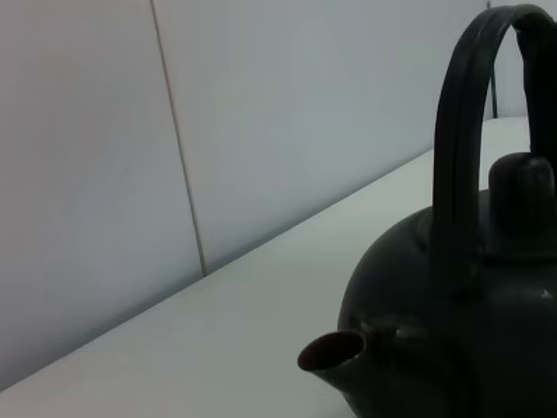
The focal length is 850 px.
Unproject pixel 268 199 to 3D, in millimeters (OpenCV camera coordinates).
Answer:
(-7, -7, 594)

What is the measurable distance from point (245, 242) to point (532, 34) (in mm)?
315

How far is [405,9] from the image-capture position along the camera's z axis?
2.310ft

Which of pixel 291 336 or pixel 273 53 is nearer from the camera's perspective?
pixel 291 336

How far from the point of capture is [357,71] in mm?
662

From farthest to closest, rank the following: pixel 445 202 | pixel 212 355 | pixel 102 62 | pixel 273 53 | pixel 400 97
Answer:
pixel 400 97
pixel 273 53
pixel 102 62
pixel 212 355
pixel 445 202

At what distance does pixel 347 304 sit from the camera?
306 mm

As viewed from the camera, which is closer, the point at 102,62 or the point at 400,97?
the point at 102,62

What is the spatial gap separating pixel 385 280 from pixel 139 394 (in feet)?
0.547

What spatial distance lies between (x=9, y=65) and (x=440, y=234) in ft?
0.859

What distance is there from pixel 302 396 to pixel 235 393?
0.033 metres

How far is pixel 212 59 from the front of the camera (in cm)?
54.0

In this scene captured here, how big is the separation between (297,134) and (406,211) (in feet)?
0.313

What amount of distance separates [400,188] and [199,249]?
19.1 cm

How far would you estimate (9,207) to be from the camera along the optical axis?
0.437 metres

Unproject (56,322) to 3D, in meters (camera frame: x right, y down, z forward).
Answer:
(-0.120, 0.062, 0.464)

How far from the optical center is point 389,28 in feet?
2.266

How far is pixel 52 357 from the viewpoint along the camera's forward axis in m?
0.464

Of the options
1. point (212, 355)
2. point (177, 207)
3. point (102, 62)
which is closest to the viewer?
point (212, 355)

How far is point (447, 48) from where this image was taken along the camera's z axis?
30.04 inches

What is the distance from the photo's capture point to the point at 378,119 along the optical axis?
690mm

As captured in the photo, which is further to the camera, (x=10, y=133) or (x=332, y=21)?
(x=332, y=21)

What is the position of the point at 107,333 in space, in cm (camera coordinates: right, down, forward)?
(-9.6, 7.0, 47.8)
